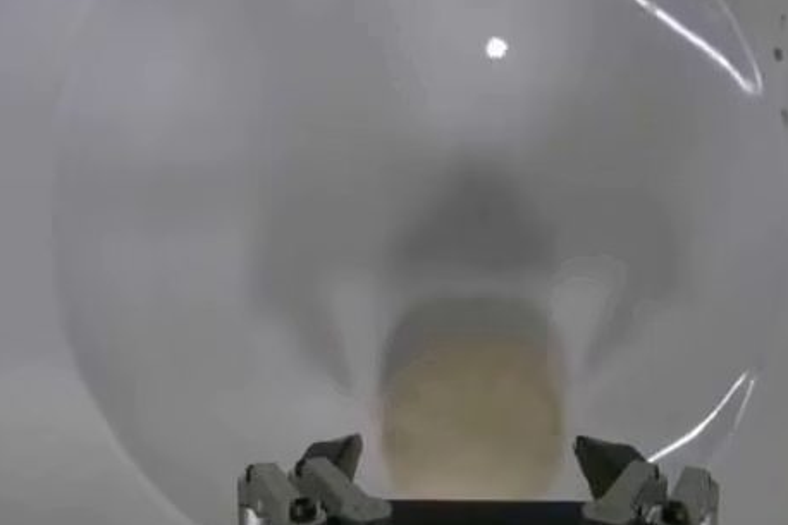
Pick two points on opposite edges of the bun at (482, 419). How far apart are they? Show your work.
True size ≈ 7.8 cm
Edges: (384, 419), (560, 419)
Apparent size = 560 - 384 = 176 px
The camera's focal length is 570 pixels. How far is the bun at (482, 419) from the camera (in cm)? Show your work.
Depth = focal length * true size / apparent size = 570 * 7.8 / 176 = 25.3 cm
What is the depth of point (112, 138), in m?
0.230
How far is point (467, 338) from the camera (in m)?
0.246
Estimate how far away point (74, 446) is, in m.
0.237
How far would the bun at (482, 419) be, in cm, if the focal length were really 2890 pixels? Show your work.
Depth = focal length * true size / apparent size = 2890 * 7.8 / 176 = 128.1 cm
